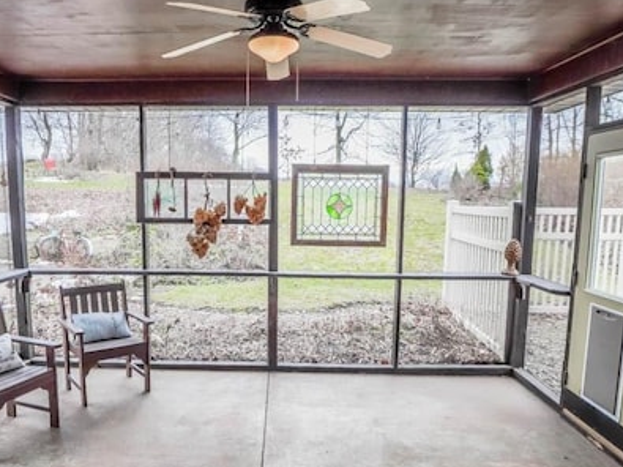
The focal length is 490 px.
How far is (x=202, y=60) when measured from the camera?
3.67 metres

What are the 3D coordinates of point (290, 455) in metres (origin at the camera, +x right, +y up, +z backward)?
(-0.13, -1.39, -2.97)

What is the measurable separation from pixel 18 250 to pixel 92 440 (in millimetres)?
2148

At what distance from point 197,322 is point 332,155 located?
6.78 feet

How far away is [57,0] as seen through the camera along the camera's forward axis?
99.8 inches

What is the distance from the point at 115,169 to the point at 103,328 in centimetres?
155

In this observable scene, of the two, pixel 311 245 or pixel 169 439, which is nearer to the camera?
pixel 169 439

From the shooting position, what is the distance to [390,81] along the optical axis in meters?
4.28

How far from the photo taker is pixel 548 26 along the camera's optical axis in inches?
122

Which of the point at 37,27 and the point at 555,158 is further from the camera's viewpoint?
the point at 555,158

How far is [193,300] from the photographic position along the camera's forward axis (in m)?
4.62

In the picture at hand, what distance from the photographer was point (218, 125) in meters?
4.42

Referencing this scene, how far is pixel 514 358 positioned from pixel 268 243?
8.12ft

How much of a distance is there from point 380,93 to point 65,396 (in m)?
3.61

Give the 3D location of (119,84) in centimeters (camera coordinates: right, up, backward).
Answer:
(-169, 129, -422)

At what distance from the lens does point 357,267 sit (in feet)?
14.8

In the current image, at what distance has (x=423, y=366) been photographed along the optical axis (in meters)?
4.50

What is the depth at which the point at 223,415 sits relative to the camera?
3474 mm

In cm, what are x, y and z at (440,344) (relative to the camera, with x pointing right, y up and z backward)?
(123, -108, -475)

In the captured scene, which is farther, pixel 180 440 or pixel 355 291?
pixel 355 291

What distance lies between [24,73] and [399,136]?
3.23 meters
